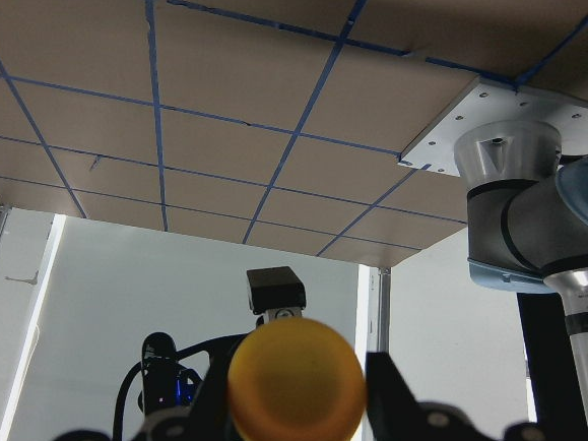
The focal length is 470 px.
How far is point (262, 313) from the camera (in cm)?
24.5
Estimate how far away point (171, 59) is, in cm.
66.6
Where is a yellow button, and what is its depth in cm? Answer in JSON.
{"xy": [296, 380], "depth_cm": 12.9}
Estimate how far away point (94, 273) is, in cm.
246.4
